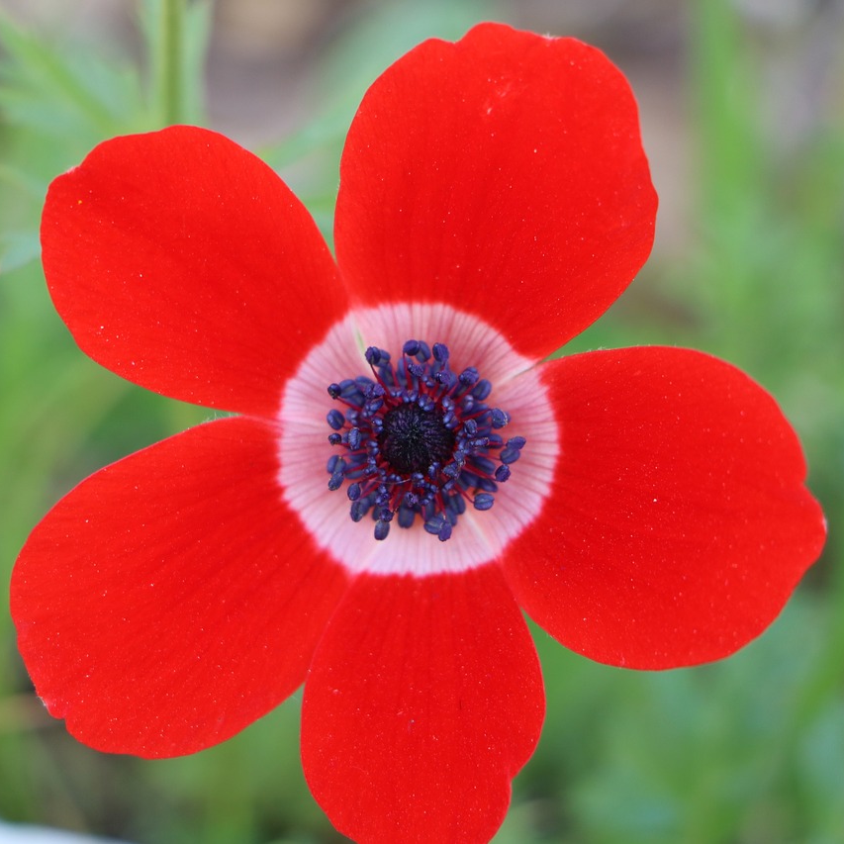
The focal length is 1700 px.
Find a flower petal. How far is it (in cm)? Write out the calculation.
Position in the image: (171, 595)
Opposite edges: (70, 731), (273, 434)
Size in pixels = √((273 - 70)² + (731 - 434)²) = 360 px
True size ≈ 2.1 cm
Distance from the camera = focal length · true size / size in pixels = 1700 · 2.1 / 360 = 9.9 cm
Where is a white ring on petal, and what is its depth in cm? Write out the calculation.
Position in the image: (318, 447)
Opposite edges: (279, 447), (555, 434)
Size in pixels = √((555 - 279)² + (447 - 434)²) = 276 px
True size ≈ 1.7 cm
Distance from the camera = focal length · true size / size in pixels = 1700 · 1.7 / 276 = 10.5 cm
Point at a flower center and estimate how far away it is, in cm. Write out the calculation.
Position in the image: (418, 441)
Opposite edges: (364, 352), (481, 510)
Size in pixels = √((481 - 364)² + (510 - 352)²) = 197 px
True size ≈ 1.2 cm
Distance from the camera = focal length · true size / size in pixels = 1700 · 1.2 / 197 = 10.4 cm
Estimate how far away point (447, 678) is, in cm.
10.2
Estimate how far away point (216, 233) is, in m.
0.098
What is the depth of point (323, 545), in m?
0.108
